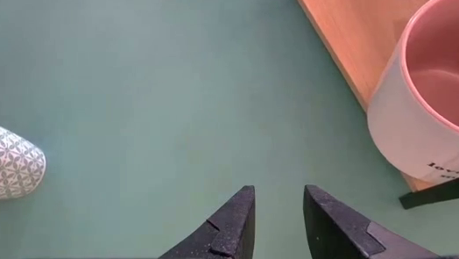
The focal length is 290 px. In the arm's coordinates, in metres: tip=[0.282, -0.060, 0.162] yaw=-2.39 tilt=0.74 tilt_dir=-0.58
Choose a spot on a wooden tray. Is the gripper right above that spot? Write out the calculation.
Wooden tray: pixel (358, 22)
Going straight down, the gripper lands at: (308, 236)
Error right in the picture: about 0.061 m
Error up in the picture: about 0.192 m
Picture right, in the arm's axes = (cos(yaw), sin(yaw)) = (cos(-2.39), sin(-2.39)) = (-0.731, -0.683)
Picture up, in the arm's axes = (-sin(yaw), cos(yaw)) = (0.683, -0.731)
Move = error right * picture right + error up * picture up = 0.061 * (-0.731, -0.683) + 0.192 * (0.683, -0.731) = (0.087, -0.182) m
Target = tip + move = (0.282, -0.060) + (0.087, -0.182) = (0.369, -0.242) m
Length of the move = sqrt(0.087^2 + (-0.182)^2) = 0.202 m
Lined up (within 0.02 m)? 0.202 >= 0.02, so no
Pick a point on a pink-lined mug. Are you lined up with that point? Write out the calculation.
Pink-lined mug: pixel (454, 112)
Going straight down, the gripper lands at: (308, 236)
Error right in the picture: about 0.117 m
Error up in the picture: about 0.084 m
Picture right, in the arm's axes = (cos(yaw), sin(yaw)) = (cos(-2.39), sin(-2.39)) = (-0.731, -0.683)
Picture up, in the arm's axes = (-sin(yaw), cos(yaw)) = (0.683, -0.731)
Move = error right * picture right + error up * picture up = 0.117 * (-0.731, -0.683) + 0.084 * (0.683, -0.731) = (-0.028, -0.141) m
Target = tip + move = (0.282, -0.060) + (-0.028, -0.141) = (0.254, -0.201) m
Length of the move = sqrt((-0.028)^2 + (-0.141)^2) = 0.144 m
Lined up (within 0.02 m)? 0.144 >= 0.02, so no
